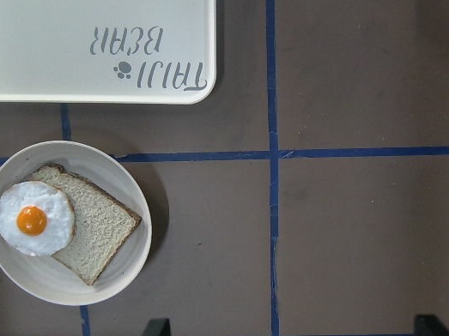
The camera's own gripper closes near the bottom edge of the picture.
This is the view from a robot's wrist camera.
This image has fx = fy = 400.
Is the plate at pixel (x=36, y=276) sitting left or right of the fingertips? Reply in plain English. That's left.
Along the gripper's pointing direction, how far is the fingertip plane from the plate at pixel (x=36, y=276)? Reply in plain English. Around 32.2 cm to go.
